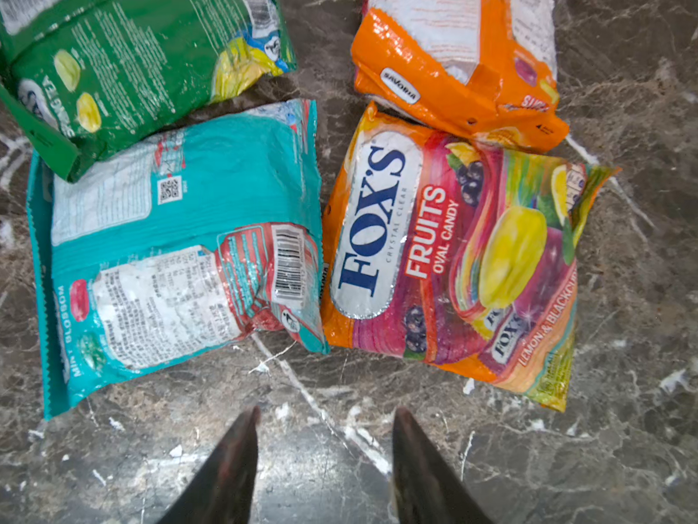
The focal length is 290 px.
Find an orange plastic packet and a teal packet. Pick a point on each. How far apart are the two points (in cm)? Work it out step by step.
Orange plastic packet: at (454, 60), depth ≈ 14.4 cm
Teal packet: at (178, 246), depth ≈ 13.1 cm
Difference in the image plane ≈ 15.6 cm
Depth difference = 14.4 − 13.1 = 1.3 cm
Distance = √(difference in the image plane² + depth difference²) = √(15.6² + 1.3²) = 15.7 cm
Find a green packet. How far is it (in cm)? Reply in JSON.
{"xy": [96, 71], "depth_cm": 14.2}
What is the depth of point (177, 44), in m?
0.144
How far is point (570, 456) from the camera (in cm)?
17.9
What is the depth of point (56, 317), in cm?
14.2
